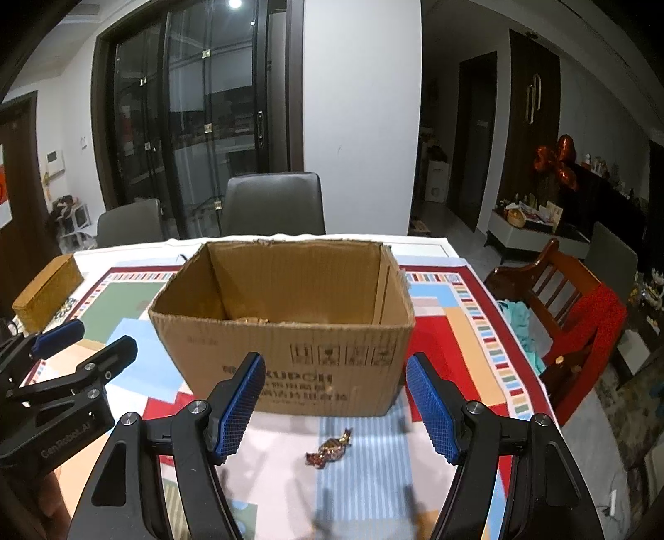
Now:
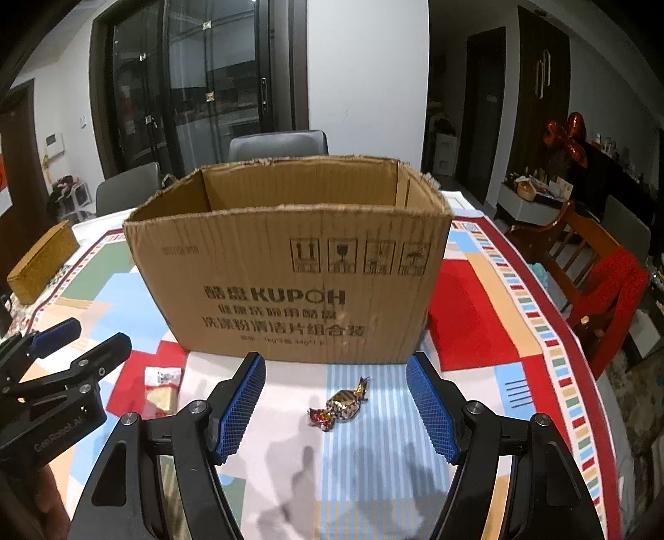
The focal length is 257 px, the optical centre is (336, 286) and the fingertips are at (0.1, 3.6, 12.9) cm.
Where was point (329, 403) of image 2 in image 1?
[320, 449]
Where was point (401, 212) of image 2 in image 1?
[371, 329]
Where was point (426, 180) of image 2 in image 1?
[401, 276]
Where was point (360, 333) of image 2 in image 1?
[344, 398]
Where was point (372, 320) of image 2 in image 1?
[353, 390]
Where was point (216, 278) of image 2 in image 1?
[231, 361]
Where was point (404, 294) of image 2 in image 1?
[377, 376]
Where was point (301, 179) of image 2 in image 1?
[296, 260]
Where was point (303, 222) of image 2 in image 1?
[299, 335]
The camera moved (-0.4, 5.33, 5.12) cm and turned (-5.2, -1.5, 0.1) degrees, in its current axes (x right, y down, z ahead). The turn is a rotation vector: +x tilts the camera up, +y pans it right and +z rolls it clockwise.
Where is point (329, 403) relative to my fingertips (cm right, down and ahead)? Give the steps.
Same point in image 1: (320, 449)
Lens distortion: too large to triangulate
Estimated depth ≈ 18.9 cm
Right of the camera ≈ -0.6 cm
Down from the camera ≈ 9.4 cm
Offset = (right, down, depth) - fingertips = (-0.6, 9.4, 18.9) - (0.1, 3.6, 12.9) = (-0.7, 5.8, 6.0) cm
Would the fingertips close on that exact spot? no
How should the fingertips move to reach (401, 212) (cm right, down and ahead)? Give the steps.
Same point in image 1: (371, 329)
Lens distortion: small
Corrected for the turn = (371, 329) rotated by (5.2, 1.5, -0.1) degrees = (378, 305)
Disparity in y = 305 - 212 = 93 px
Pixels from centre = 305 - 286 = 19 px
Depth = (focal length · move down - pixels from centre · move ahead) / disparity = (257 · 5.33 - 19 · 5.12) / 93 = (1369.81 - 97.28) / 93 = 1272.53 / 93 = 13.7 cm
Right of the camera ≈ 3.7 cm
Down from the camera ≈ -4.2 cm
Offset = (right, down, depth) - fingertips = (3.7, -4.2, 13.7) - (0.1, 3.6, 12.9) = (3.6, -7.8, 0.8) cm
Would the fingertips close on that exact spot? no
